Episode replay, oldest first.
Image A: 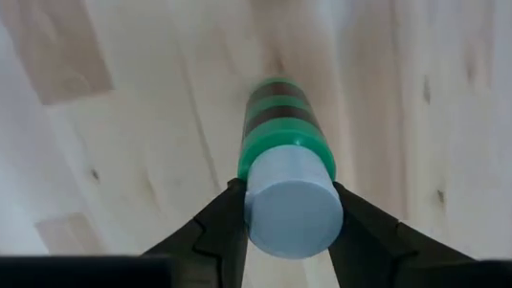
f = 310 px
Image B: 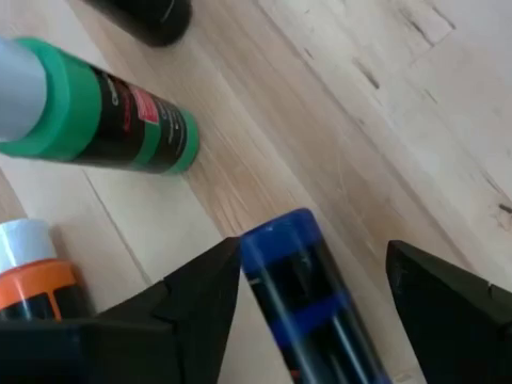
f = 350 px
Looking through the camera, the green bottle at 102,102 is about 10.8 cm away.
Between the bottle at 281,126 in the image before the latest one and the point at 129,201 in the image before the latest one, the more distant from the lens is the point at 129,201 in the image before the latest one.
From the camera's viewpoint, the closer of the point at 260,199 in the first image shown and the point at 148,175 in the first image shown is the point at 260,199 in the first image shown.
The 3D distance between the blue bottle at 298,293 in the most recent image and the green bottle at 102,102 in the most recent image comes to 8.8 cm.
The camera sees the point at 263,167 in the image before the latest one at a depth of 9.1 cm.
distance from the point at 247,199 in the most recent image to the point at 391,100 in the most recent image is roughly 7.5 cm
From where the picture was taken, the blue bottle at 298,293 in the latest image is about 11.9 cm away.
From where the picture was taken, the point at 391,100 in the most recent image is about 13.9 cm away.
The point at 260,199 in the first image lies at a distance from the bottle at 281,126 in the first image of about 3.2 cm.
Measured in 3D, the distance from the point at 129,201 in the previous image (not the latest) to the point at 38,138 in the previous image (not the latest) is 6.8 cm.
